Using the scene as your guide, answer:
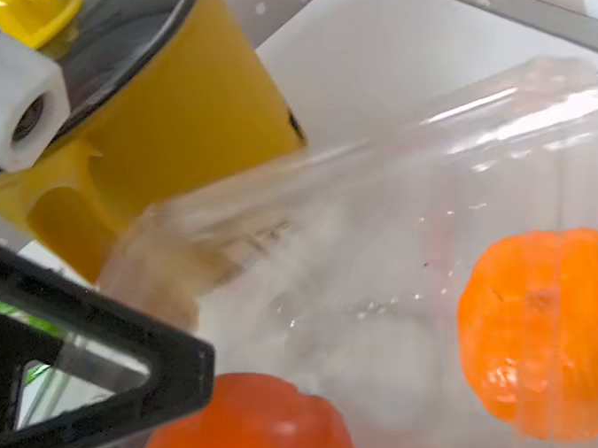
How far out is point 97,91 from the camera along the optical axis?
0.278 m

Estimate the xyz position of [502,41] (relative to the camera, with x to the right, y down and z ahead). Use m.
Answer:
(0.129, -0.107, 0.359)

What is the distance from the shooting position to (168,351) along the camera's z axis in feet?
0.501

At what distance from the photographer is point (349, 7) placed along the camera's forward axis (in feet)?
1.570

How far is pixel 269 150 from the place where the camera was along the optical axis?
346mm

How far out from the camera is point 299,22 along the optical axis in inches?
19.88

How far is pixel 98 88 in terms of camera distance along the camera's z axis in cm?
27.9

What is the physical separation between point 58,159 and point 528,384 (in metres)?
0.206

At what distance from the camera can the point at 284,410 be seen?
0.187 m

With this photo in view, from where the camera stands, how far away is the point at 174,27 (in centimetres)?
28.8

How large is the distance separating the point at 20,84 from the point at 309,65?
27.9cm

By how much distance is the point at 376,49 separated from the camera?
1.392 ft

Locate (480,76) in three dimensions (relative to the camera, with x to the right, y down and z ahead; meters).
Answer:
(0.112, -0.083, 0.350)

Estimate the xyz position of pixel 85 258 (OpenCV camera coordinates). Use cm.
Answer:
(-8.7, 1.4, 27.4)
